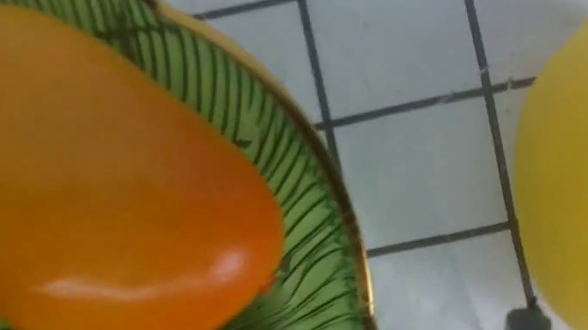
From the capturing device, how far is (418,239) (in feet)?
0.740

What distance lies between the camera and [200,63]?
202 mm

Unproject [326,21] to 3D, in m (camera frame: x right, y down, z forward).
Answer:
(0.010, -0.043, 0.233)

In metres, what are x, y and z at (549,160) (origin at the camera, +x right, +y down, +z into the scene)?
(0.060, -0.001, 0.179)

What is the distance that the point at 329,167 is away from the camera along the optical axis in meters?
0.192

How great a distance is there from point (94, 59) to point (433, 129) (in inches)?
3.80

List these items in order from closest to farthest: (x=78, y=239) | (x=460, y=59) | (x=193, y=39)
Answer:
(x=78, y=239) → (x=193, y=39) → (x=460, y=59)

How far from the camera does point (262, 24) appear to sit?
0.768 feet

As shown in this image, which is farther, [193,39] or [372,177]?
[372,177]

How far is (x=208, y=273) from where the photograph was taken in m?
0.172

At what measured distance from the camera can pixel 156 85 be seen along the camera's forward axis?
19.0 cm

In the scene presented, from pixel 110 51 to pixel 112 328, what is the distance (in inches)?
2.55

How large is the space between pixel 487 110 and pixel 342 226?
2.53 inches

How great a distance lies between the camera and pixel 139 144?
0.175 metres

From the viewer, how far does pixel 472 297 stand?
0.729 ft

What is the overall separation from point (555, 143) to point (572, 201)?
0.050 ft

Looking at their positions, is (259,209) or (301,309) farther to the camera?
(301,309)

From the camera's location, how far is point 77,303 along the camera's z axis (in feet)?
0.563

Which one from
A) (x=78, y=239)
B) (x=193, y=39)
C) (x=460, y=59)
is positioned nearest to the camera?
(x=78, y=239)

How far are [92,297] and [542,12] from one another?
0.147 metres

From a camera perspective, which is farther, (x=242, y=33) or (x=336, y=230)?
(x=242, y=33)

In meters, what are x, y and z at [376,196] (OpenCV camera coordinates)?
(0.024, 0.009, 0.228)

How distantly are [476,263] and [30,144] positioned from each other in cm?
12.4
